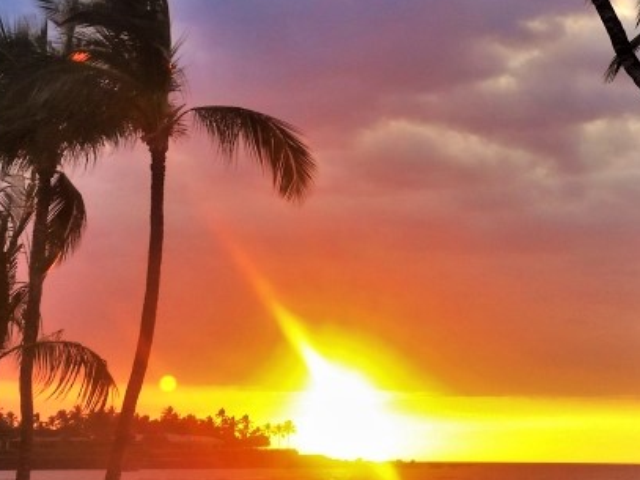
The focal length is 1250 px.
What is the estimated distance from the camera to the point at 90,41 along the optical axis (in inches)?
745

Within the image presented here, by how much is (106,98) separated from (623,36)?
795 centimetres

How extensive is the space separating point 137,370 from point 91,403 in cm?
85

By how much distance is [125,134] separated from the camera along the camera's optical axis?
772 inches

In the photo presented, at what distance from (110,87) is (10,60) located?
8.10ft

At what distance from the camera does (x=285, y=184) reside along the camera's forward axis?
19973 millimetres

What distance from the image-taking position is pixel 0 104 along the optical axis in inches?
755

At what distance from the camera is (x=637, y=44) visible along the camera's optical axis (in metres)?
14.6

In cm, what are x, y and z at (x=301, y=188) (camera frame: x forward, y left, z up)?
(2006, 27, 83)

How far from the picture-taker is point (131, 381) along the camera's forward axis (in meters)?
19.4

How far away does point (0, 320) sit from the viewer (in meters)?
19.8

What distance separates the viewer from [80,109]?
1865cm

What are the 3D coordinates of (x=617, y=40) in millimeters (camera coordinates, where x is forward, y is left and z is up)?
(14127, -3424, 2311)

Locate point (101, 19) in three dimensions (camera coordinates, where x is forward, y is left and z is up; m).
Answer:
(18.54, 3.07, 3.16)

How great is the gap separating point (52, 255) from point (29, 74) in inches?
145

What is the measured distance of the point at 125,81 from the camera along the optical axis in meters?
18.5
